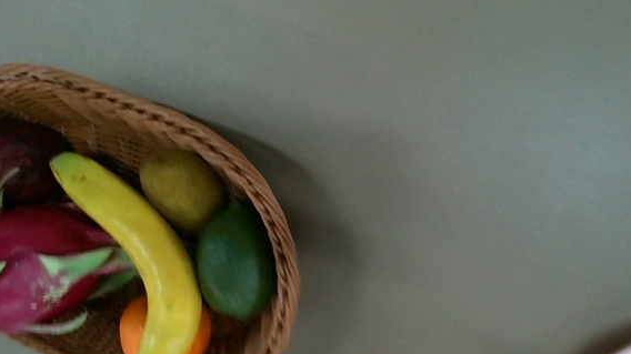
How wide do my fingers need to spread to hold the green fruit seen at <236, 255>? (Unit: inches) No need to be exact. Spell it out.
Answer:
Two inches.
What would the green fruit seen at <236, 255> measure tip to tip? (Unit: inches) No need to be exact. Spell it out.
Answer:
Three inches.
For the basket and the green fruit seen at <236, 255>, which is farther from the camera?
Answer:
The basket.
